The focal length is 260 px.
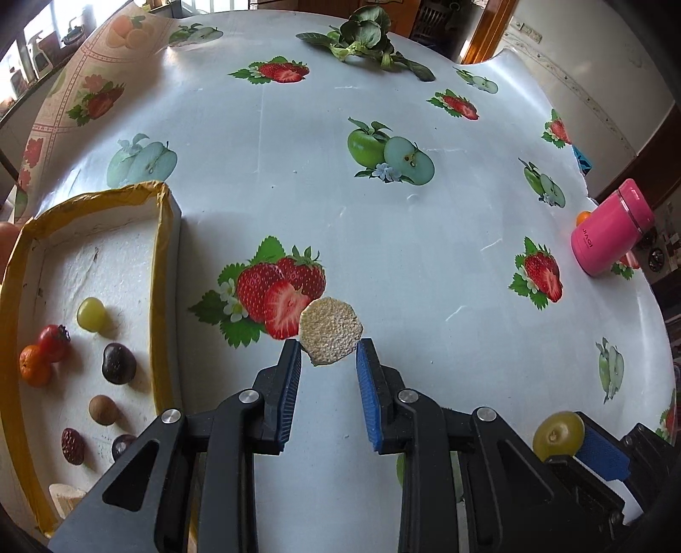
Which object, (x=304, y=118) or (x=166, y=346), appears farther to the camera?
(x=304, y=118)

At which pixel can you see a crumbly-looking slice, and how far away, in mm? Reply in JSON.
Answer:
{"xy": [330, 335], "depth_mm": 117}

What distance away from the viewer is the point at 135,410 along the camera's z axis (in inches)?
4.86

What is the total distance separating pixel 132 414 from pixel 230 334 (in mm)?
95

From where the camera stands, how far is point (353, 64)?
10.70 inches

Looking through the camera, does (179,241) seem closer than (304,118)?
Yes

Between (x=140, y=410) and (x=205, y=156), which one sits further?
(x=205, y=156)

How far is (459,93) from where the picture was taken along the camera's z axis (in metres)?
0.302

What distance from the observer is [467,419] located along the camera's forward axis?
64 millimetres

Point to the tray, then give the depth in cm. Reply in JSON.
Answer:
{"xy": [164, 272], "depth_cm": 13.7}

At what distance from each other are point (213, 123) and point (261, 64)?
4.71 inches

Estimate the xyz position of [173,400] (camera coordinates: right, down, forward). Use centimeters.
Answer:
(-8.6, 6.8, 11.7)

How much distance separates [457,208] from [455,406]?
0.174m

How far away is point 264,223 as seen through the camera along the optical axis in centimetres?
19.2

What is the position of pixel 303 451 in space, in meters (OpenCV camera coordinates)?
(-0.014, 0.103, 0.132)

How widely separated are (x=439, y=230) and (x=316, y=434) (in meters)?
0.183

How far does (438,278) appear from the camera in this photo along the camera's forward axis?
7.43 inches

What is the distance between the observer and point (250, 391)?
8.0 cm

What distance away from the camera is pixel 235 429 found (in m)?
0.061
